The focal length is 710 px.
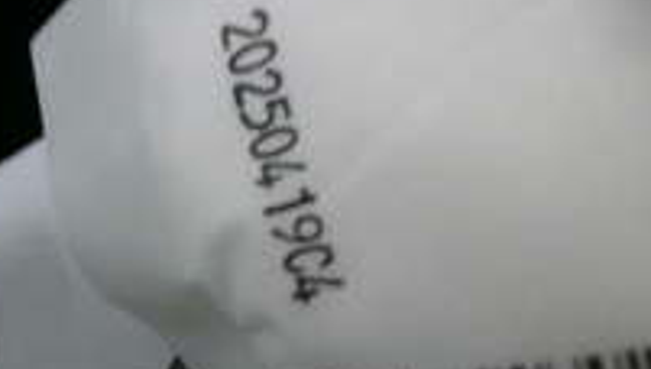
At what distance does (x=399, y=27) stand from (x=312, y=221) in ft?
0.060

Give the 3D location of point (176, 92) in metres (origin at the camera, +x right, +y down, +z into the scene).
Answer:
(-0.014, -0.008, 0.068)

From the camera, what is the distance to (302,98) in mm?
63

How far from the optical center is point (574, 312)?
0.178ft

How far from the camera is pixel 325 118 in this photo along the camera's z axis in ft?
0.204

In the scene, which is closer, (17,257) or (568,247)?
(568,247)

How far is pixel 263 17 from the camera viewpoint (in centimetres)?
6.6

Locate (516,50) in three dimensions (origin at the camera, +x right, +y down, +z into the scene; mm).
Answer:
(16, -11, 58)

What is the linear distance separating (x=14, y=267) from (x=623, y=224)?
0.303 meters

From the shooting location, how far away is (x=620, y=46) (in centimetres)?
5.5

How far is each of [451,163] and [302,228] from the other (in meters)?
0.014

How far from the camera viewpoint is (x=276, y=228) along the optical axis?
6.3cm

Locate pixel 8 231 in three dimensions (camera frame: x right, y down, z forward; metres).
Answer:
(-0.146, 0.022, 0.336)

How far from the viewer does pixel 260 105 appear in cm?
6.4

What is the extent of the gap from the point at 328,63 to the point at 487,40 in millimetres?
14

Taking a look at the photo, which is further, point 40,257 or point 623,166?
point 40,257

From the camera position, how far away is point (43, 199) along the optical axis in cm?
34.6

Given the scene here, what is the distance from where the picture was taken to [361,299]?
60mm

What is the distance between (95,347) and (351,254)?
0.211 metres
